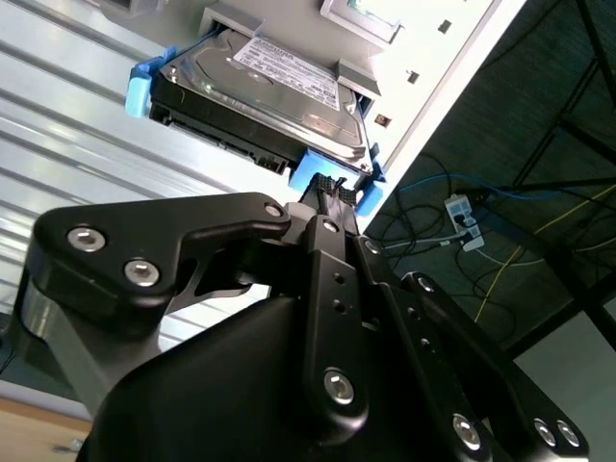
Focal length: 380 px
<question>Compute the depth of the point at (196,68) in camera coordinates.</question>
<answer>Approximately 16cm.</answer>
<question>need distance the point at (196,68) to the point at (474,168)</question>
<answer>They're about 119cm apart.</answer>
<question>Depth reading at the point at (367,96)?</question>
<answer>26cm.</answer>
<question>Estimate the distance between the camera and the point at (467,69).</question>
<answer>Maybe 29cm.</answer>
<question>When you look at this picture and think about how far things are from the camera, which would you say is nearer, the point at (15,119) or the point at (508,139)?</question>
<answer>Closer: the point at (15,119)</answer>
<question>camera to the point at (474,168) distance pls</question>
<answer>119cm.</answer>
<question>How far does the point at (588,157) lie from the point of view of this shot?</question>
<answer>Somewhere near 114cm.</answer>
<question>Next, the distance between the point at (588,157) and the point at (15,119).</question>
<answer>138cm or so.</answer>
